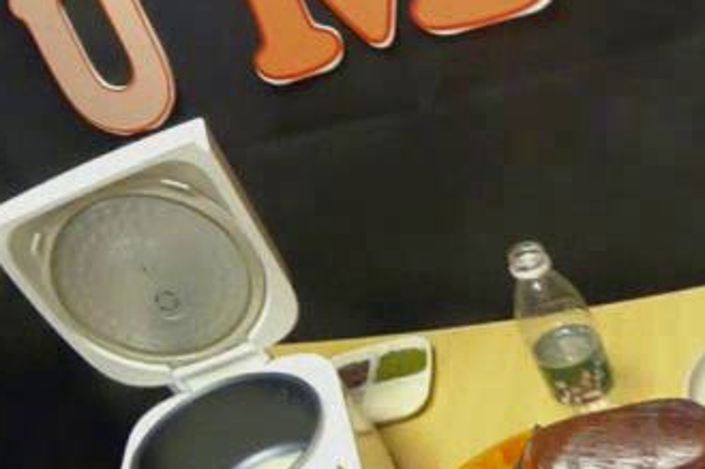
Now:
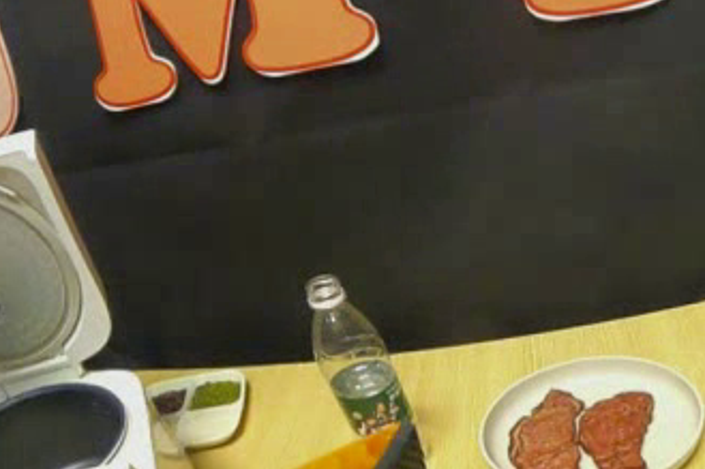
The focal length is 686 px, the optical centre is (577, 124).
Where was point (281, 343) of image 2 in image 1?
[467, 306]
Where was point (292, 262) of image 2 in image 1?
[477, 224]
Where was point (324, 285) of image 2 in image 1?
[527, 253]
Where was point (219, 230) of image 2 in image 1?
[400, 195]
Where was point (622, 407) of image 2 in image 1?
out of view
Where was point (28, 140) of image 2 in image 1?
[198, 130]
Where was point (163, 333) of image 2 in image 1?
[344, 304]
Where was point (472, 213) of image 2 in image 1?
[666, 162]
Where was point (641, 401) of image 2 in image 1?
out of view
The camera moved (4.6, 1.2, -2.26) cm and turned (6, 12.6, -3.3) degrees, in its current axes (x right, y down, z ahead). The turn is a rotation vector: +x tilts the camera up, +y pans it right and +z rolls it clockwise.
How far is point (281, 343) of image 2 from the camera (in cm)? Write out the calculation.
Match in image 1: (467, 306)
Lens distortion: too large to triangulate
Depth ≈ 78.0 cm
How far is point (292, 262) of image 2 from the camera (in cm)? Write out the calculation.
Match in image 1: (477, 224)
Lens distortion: too large to triangulate
Depth ≈ 74.6 cm
